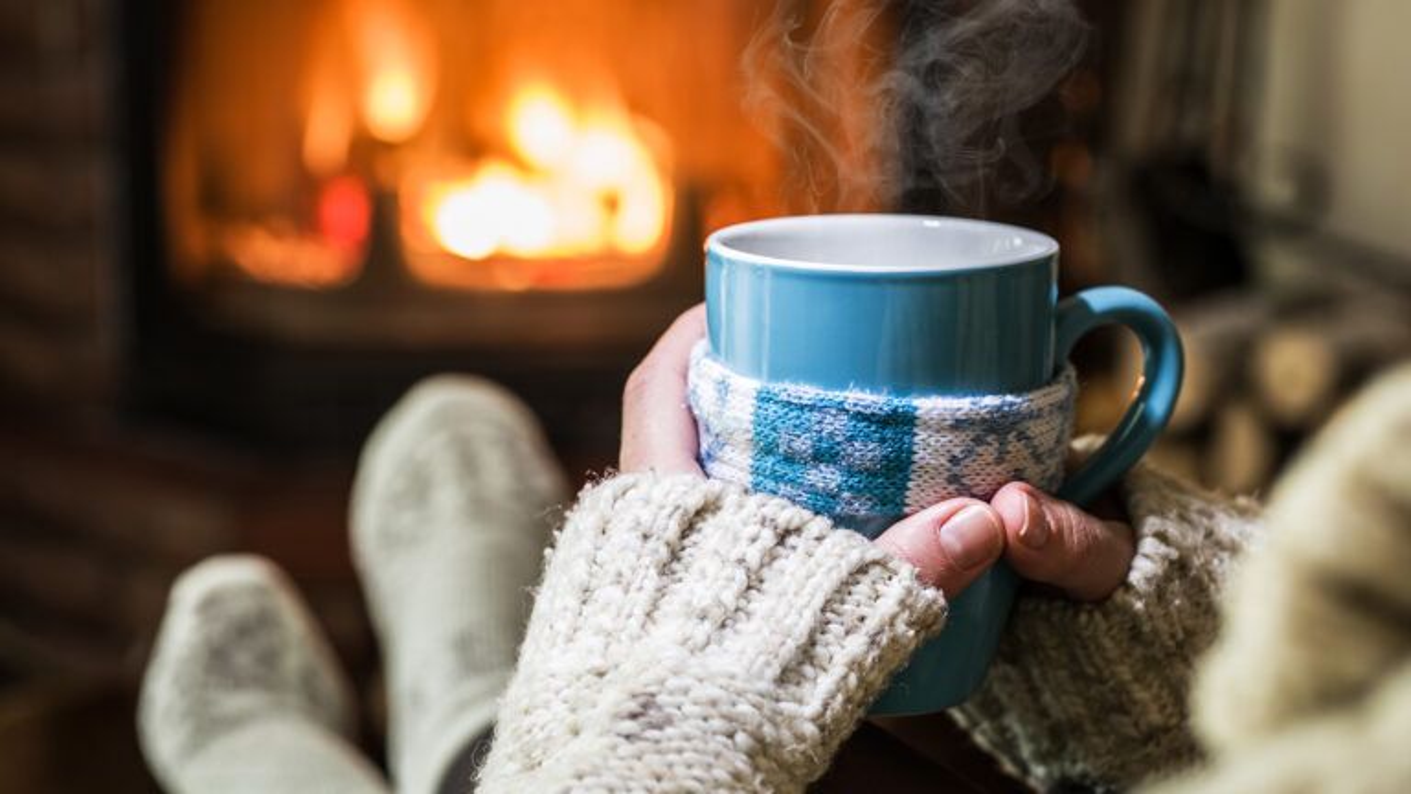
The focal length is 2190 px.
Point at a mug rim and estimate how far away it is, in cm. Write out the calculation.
Location: (930, 221)
Opposite edges: (706, 243), (1055, 247)
Size in pixels = √((1055 - 706)² + (247 - 243)²) = 349 px
True size ≈ 8.5 cm
Depth = focal length × true size / size in pixels = 2190 × 8.5 / 349 = 53.3 cm
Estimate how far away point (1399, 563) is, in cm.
34.8
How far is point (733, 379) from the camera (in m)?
0.517
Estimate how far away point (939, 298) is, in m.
0.499
